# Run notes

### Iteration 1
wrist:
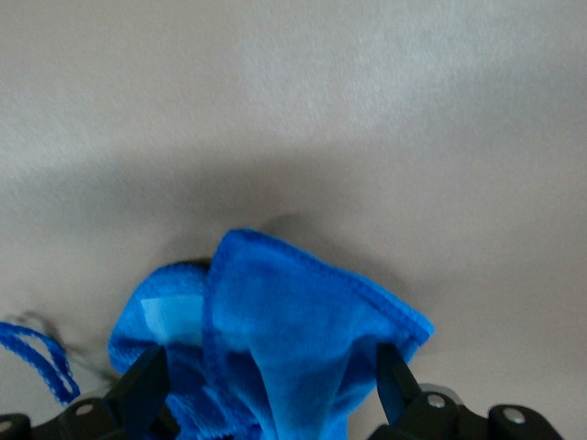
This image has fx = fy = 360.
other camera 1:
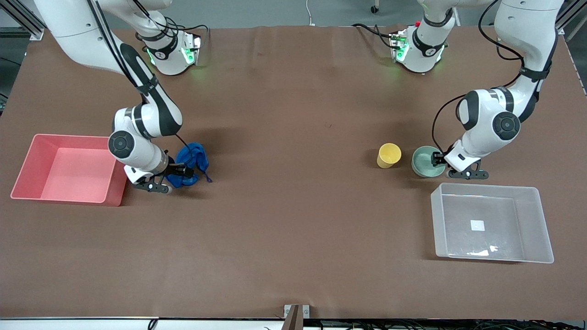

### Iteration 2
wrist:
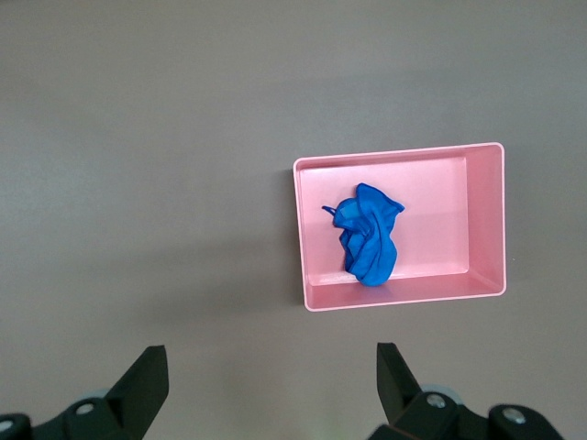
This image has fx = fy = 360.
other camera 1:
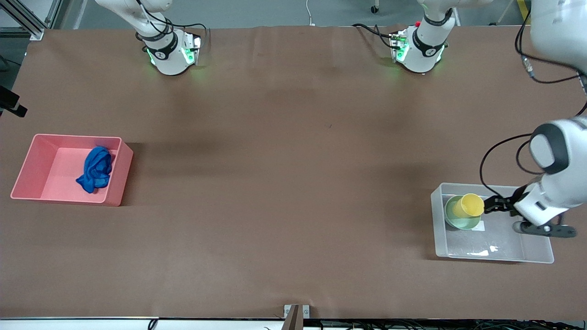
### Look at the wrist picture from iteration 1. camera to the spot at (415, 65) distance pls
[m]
about 0.131m

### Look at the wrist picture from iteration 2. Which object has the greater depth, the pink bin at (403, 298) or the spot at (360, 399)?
the spot at (360, 399)

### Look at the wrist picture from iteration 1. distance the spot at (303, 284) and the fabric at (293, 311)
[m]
about 0.012m

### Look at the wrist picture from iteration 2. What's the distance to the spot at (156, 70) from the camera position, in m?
about 0.614m

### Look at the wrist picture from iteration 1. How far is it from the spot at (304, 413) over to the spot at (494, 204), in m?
about 0.114m

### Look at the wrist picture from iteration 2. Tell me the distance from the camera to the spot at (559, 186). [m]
about 0.632m

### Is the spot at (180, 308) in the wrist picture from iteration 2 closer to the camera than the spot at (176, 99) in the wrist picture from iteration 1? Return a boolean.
false

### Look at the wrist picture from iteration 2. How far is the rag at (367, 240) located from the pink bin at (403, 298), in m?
about 0.113m

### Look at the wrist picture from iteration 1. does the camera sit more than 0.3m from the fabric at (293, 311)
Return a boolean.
false

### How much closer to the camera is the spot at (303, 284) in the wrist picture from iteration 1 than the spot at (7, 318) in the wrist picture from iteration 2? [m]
0.532m

